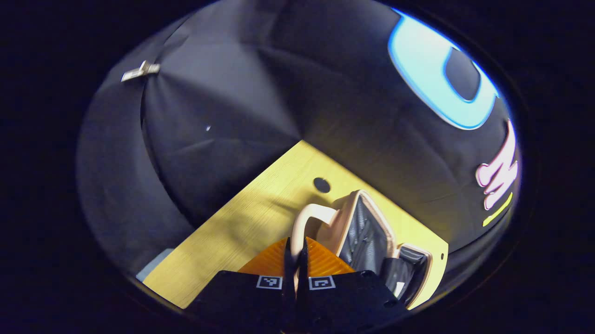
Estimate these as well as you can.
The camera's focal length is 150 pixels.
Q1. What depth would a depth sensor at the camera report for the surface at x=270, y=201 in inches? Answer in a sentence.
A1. The distance from the camera to the surface at x=270, y=201 comes out to 12.4 inches.

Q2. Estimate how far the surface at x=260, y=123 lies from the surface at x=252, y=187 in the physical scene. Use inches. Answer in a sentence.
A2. Going straight from the surface at x=252, y=187 to the surface at x=260, y=123 covers 9.1 inches.

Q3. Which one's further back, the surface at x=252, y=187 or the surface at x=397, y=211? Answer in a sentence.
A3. Of the surface at x=252, y=187 and the surface at x=397, y=211, the camera is farther from the surface at x=397, y=211.

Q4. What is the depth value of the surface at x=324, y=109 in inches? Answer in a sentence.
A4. The range from the camera to the surface at x=324, y=109 is 13.4 inches.

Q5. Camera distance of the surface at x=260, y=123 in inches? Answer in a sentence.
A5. The z-distance from the camera to the surface at x=260, y=123 is 16.8 inches.

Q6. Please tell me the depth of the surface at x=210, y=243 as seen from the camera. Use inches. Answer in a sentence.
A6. In this image, the depth of the surface at x=210, y=243 is roughly 7.9 inches.

